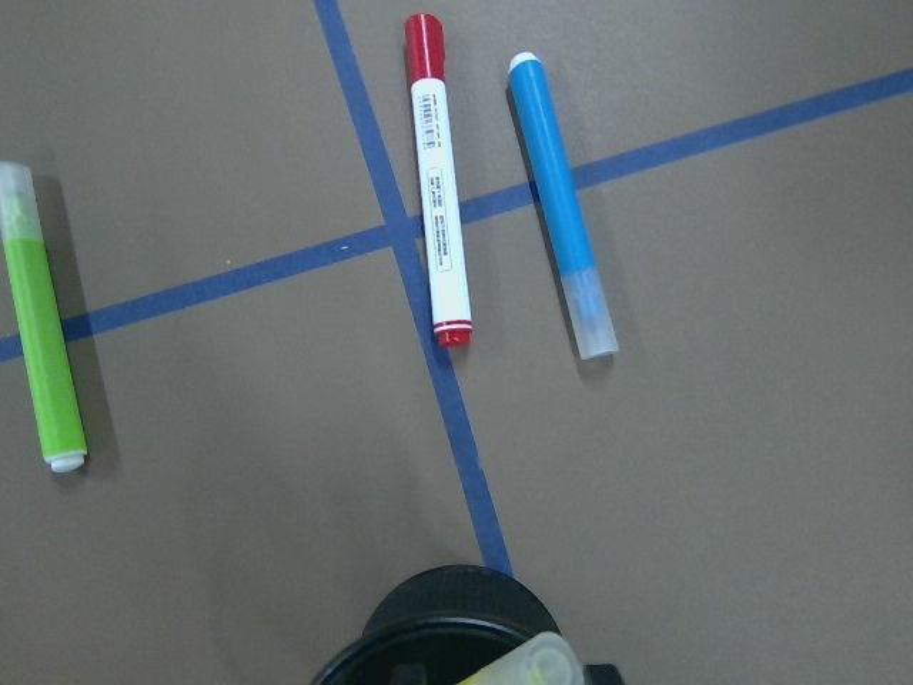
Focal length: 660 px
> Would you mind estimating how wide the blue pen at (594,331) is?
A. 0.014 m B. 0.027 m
A
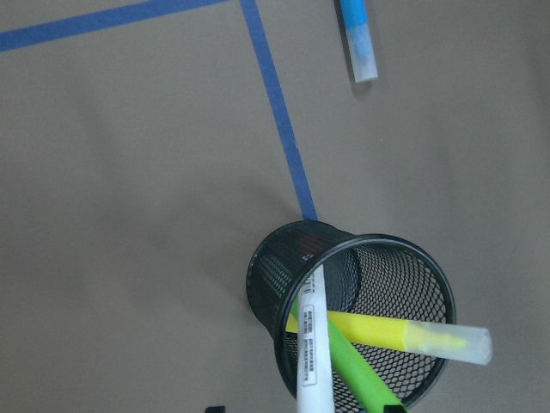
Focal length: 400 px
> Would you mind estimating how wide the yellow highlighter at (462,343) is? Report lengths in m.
0.015 m.
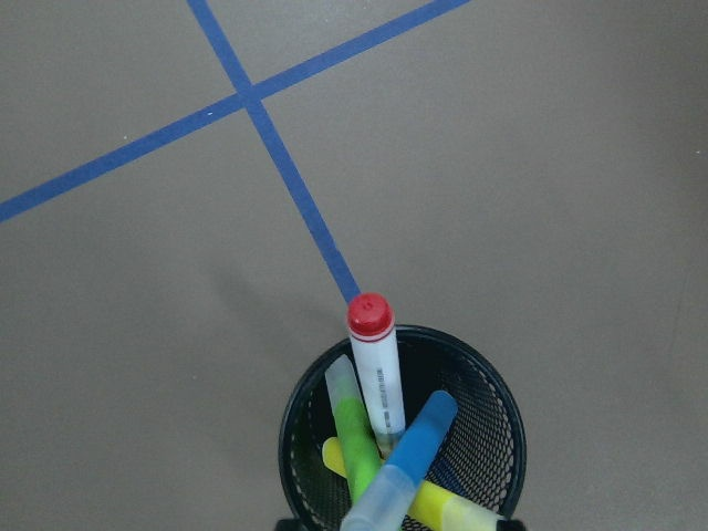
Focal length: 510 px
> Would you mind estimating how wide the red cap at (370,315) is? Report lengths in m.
0.014 m.
